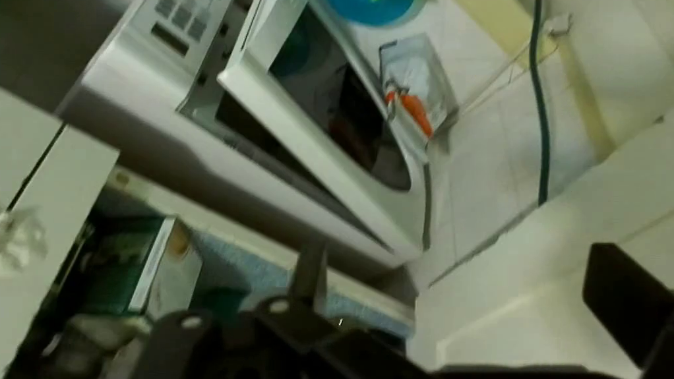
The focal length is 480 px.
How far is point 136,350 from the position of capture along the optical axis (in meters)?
0.447

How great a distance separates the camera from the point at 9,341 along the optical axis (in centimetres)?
31.9

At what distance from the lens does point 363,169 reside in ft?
2.008

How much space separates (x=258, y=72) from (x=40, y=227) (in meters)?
0.239

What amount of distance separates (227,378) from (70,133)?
0.355 meters

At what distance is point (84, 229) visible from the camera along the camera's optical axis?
44.1 cm

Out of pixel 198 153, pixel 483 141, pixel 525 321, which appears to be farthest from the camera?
pixel 483 141

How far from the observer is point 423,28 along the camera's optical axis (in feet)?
2.186

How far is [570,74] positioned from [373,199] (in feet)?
0.937

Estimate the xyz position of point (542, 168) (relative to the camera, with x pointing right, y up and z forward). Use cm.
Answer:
(23.9, 2.5, 55.3)

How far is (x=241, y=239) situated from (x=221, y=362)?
0.407m

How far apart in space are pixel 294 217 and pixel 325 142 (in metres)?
0.118

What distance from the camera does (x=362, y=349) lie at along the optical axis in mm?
91

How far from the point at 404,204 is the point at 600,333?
0.326 meters

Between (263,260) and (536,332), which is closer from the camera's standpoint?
(536,332)

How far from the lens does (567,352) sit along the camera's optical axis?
382mm

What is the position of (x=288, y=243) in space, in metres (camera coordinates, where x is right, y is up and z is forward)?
(-0.066, -0.075, 0.670)

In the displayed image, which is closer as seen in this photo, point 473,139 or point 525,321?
point 525,321

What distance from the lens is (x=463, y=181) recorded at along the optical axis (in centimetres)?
70.4

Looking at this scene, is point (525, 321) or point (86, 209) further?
point (525, 321)

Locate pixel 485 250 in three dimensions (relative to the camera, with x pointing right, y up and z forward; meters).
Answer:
(0.162, -0.066, 0.515)

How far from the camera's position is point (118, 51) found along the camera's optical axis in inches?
17.63

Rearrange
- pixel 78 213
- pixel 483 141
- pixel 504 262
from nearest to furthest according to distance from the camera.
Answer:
pixel 78 213 → pixel 504 262 → pixel 483 141
